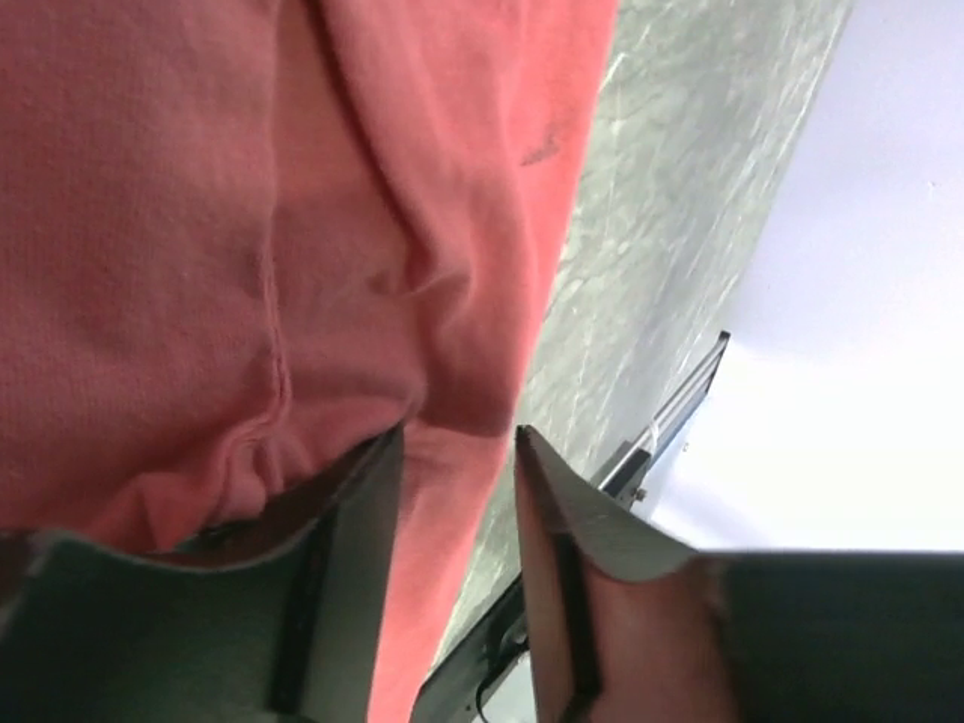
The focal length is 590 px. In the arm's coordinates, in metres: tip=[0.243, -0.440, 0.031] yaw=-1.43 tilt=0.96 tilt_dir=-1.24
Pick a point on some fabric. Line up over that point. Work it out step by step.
Fabric: pixel (286, 214)
Where the gripper would land: (440, 426)
Error right in the picture ~ -0.025 m
Error up in the picture ~ 0.067 m
Picture right, in the arm's axes = (cos(yaw), sin(yaw)) = (cos(-1.43), sin(-1.43)) = (0.140, -0.990)
Picture up, in the arm's axes = (-sin(yaw), cos(yaw)) = (0.990, 0.140)
Move = error right * picture right + error up * picture up = -0.025 * (0.140, -0.990) + 0.067 * (0.990, 0.140) = (0.063, 0.034) m
New position = tip + move = (0.243, -0.440) + (0.063, 0.034) = (0.306, -0.406) m
Distance to move = sqrt(0.063**2 + 0.034**2) = 0.072 m
Already lined up (within 0.02 m)? 0.072 >= 0.02, so no
